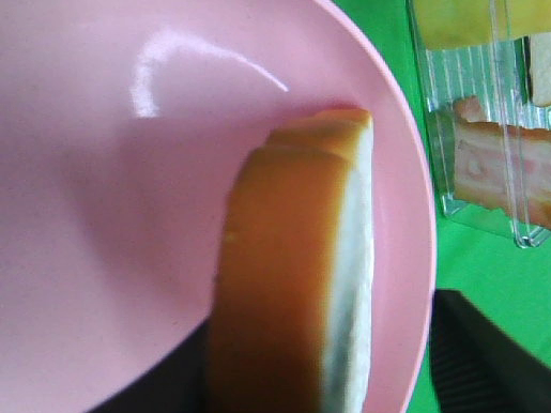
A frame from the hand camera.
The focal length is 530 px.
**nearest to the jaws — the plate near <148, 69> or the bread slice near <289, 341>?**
the bread slice

